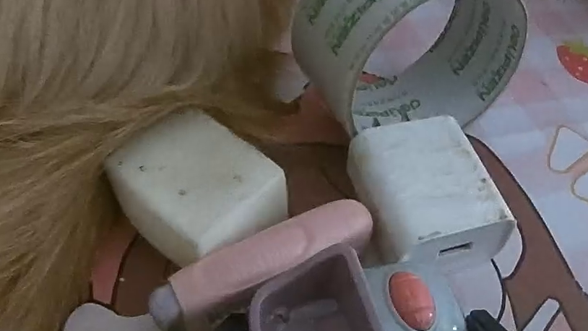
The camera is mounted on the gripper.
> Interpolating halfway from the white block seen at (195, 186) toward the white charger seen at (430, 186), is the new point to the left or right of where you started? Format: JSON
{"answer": "right"}
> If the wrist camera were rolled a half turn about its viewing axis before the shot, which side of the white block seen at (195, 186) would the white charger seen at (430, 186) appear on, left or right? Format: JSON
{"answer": "left"}
